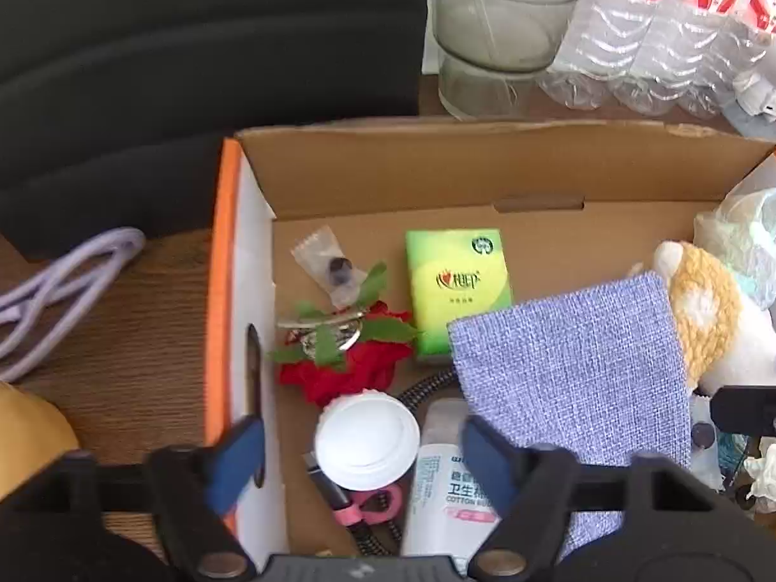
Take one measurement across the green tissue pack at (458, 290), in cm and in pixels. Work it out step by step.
True size ≈ 4.9 cm
Endpoints: (410, 296), (509, 284)
Size in the image = sqrt((509 - 410)^2 + (296 - 284)^2) = 100 px
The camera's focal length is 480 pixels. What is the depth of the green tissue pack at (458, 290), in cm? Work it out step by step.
Depth = focal length * true size / size in the image = 480 * 4.9 / 100 = 23.5 cm
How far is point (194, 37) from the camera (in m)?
0.157
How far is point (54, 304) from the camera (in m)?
0.244
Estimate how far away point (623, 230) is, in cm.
25.4
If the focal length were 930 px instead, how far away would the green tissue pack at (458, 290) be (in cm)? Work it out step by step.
Depth = focal length * true size / size in the image = 930 * 4.9 / 100 = 45.6 cm
